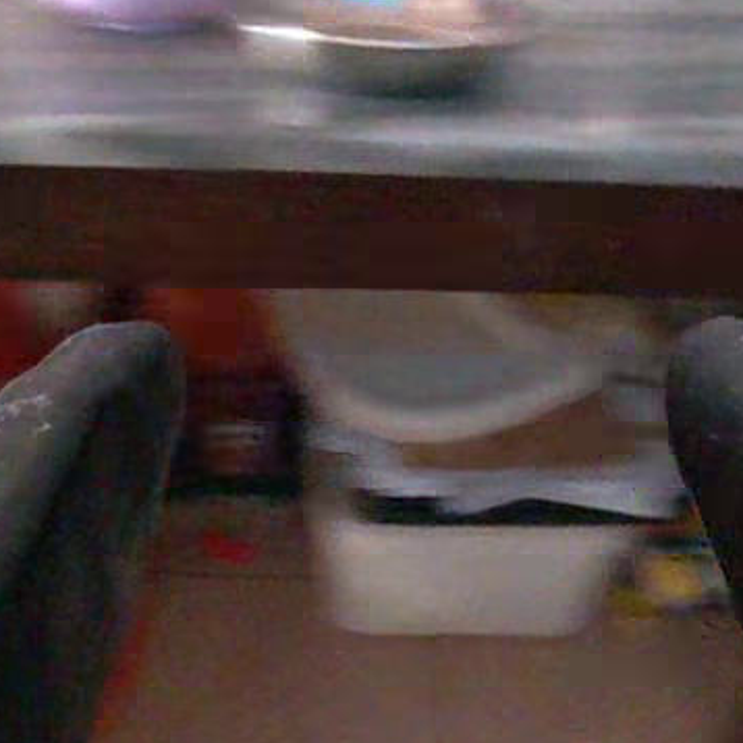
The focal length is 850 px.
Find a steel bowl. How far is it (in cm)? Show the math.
Pixel: (441, 19)
Edge pixels: (239, 16), (531, 39)
Size in the image = √((531 - 239)² + (39 - 16)²) = 293 px
Physical size ≈ 14.7 cm
Depth = focal length · physical size / size in the image = 850 · 14.7 / 293 = 42.6 cm
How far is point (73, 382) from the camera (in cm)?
7.7
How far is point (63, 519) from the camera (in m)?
0.067
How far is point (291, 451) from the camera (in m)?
1.007
